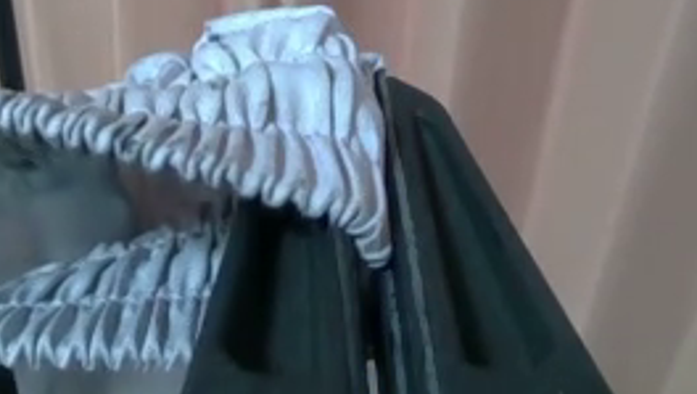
lens-to-point at (640, 231) distance (metres): 0.83
lens-to-point at (685, 300) distance (metres): 0.85
lens-to-point at (582, 112) distance (metres): 0.79
lens-to-point at (658, 130) distance (metres): 0.77
lens-to-point at (531, 78) distance (metres): 0.78
lens-to-point at (613, 149) distance (metres): 0.80
distance camera to the point at (40, 75) (metres): 1.04
